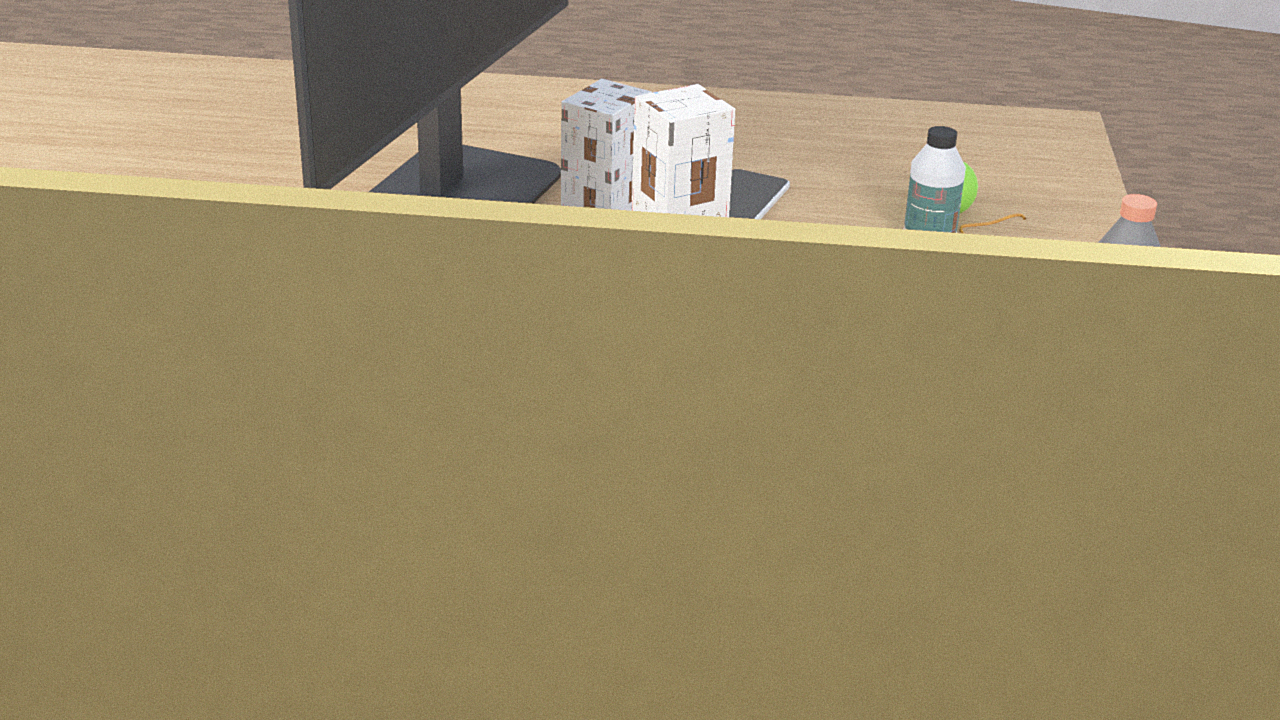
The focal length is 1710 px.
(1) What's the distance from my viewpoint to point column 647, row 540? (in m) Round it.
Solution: 0.9 m
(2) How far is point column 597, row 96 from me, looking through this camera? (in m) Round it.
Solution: 1.8 m
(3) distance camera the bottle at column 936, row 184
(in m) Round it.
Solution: 1.7 m
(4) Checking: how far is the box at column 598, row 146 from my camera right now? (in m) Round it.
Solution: 1.8 m
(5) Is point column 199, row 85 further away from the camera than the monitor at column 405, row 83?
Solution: Yep
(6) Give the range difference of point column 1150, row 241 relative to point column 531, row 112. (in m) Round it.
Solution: -0.5 m
